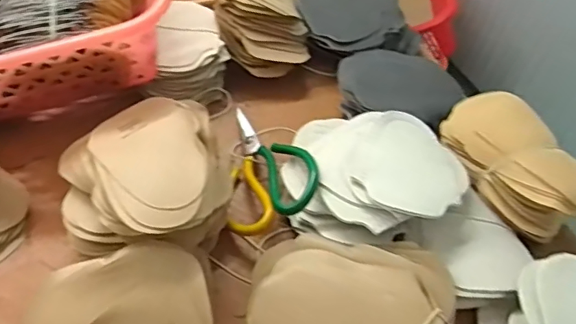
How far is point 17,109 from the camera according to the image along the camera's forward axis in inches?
21.20

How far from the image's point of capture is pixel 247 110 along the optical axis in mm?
649

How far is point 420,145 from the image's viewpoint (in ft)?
1.756

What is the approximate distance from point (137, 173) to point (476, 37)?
4.782 ft

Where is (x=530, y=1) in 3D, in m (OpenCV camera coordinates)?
(0.671, -0.455, 1.550)

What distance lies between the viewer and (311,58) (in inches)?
26.16

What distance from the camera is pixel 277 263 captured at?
47.8 cm

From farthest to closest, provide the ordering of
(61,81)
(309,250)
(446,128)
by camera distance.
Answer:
(446,128), (61,81), (309,250)

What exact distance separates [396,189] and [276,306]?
0.154 metres

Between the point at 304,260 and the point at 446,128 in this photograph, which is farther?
the point at 446,128

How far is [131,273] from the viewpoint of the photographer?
42.5 cm

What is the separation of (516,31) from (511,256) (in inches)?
49.24

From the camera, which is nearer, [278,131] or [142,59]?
[142,59]

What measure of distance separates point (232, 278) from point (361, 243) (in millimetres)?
124

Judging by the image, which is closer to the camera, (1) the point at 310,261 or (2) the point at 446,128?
(1) the point at 310,261

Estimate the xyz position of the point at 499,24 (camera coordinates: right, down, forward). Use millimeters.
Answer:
(608, -406, 1605)

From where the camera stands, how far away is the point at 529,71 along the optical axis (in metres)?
1.566

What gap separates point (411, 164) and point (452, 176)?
3.8cm

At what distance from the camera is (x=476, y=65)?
1.670 m

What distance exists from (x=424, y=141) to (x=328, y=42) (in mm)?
198

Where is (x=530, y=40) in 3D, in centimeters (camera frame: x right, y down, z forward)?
(66.6, -34.4, 154.7)

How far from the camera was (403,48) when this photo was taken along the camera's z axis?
0.699 meters

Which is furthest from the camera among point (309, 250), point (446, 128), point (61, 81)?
point (446, 128)
